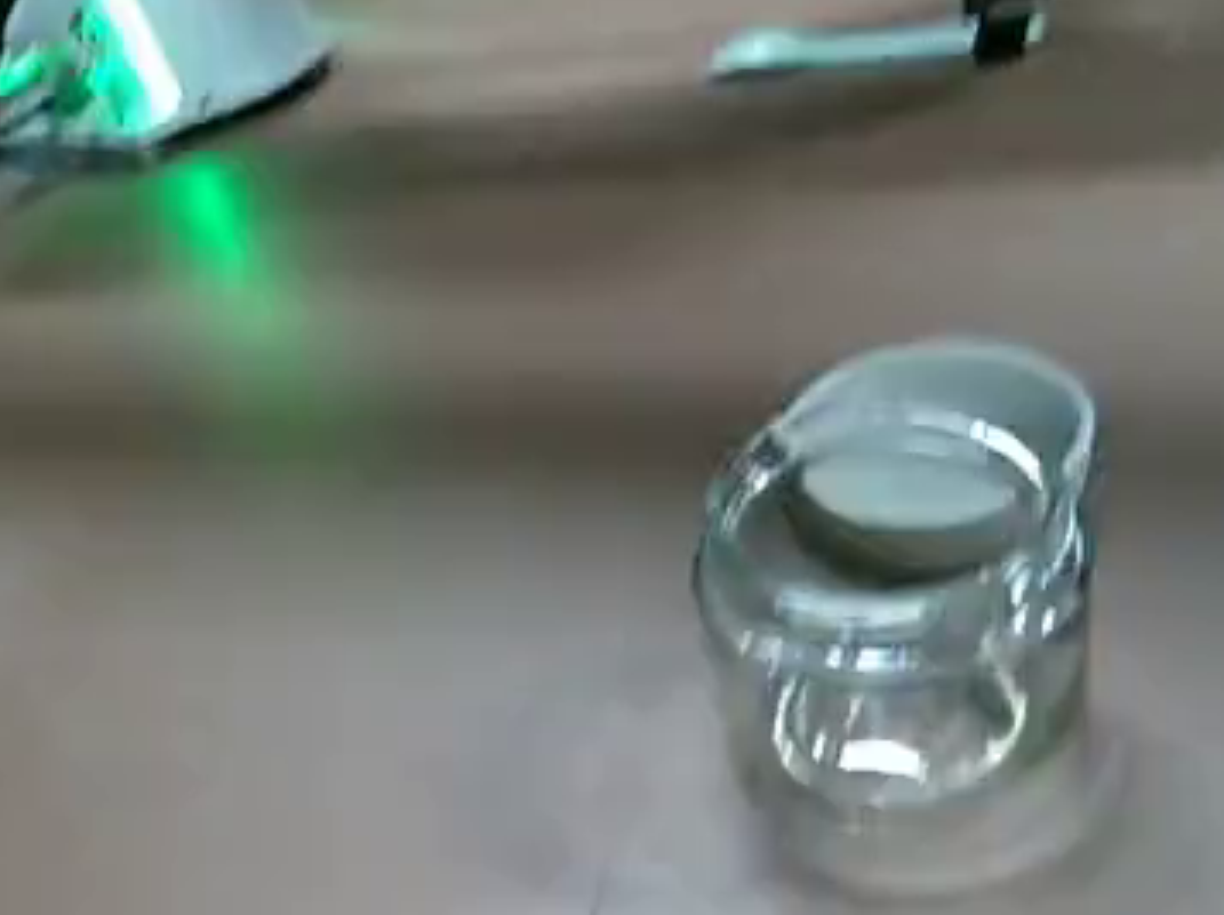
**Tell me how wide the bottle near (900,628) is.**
Approx. 86mm

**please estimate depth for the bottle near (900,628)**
Approx. 283mm

